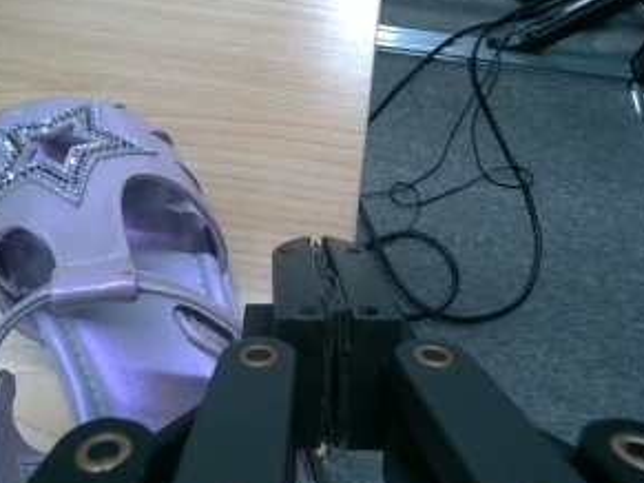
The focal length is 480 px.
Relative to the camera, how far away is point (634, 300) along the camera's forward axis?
3.014ft

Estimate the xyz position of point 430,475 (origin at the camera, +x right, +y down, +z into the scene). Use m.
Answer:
(0.014, 0.031, 0.065)

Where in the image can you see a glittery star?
(67, 151)

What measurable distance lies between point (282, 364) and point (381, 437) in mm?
24

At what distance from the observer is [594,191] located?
1.04m

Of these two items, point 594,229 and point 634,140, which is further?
point 634,140

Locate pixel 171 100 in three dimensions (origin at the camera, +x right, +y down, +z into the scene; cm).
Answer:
(-6.8, -6.3, 21.1)

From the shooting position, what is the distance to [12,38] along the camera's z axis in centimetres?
22.6

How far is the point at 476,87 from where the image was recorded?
117.4 centimetres

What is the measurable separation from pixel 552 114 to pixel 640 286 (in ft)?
1.42

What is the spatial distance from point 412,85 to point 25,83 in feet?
3.49

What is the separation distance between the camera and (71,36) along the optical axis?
0.756 feet

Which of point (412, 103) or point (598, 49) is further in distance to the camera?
point (598, 49)

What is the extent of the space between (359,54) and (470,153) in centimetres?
88.7

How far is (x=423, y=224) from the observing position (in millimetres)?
967

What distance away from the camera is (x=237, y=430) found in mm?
55

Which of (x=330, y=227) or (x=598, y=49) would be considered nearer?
(x=330, y=227)

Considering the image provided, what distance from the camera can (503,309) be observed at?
0.89 m
